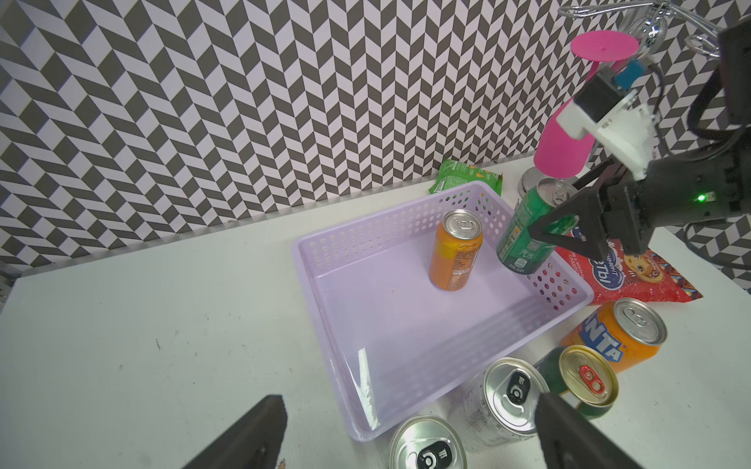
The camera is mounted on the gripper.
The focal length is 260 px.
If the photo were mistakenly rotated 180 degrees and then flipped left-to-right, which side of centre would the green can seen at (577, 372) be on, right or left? Right
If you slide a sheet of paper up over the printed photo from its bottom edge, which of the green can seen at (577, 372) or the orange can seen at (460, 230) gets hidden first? The green can
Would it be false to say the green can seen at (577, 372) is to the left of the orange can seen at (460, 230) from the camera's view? Yes
